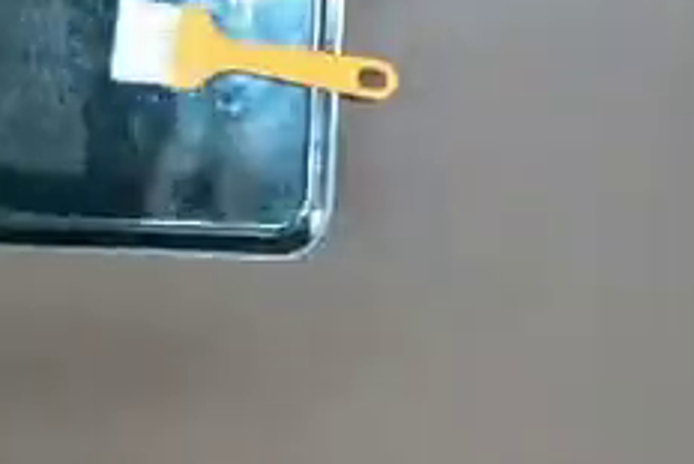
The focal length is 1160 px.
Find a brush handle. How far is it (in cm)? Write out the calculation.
Location: (348, 76)
Opposite edges: (219, 59), (397, 83)
Apparent span = √((397 - 219)² + (83 - 59)²) = 180 px
Actual span ≈ 9.1 cm
Depth = focal length · actual span / apparent span = 1160 · 9.1 / 180 = 58.6 cm
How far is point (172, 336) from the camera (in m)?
0.626
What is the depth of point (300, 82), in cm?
59.3
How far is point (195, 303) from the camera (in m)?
0.622
